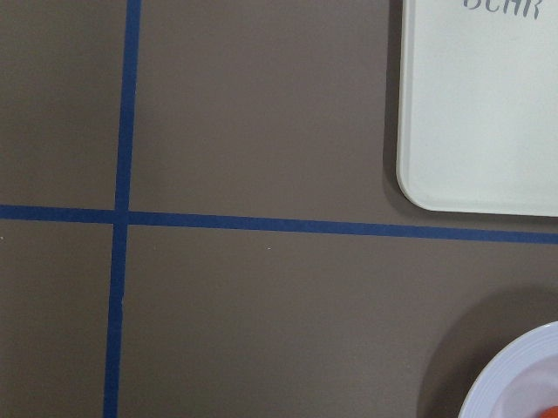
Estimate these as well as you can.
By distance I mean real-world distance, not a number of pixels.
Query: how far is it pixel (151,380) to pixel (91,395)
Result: around 0.043 m
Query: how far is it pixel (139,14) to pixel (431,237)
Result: around 0.293 m
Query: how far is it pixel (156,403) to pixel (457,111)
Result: around 0.339 m
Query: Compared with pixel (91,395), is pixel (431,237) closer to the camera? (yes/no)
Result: no
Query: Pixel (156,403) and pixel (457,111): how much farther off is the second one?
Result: around 0.047 m
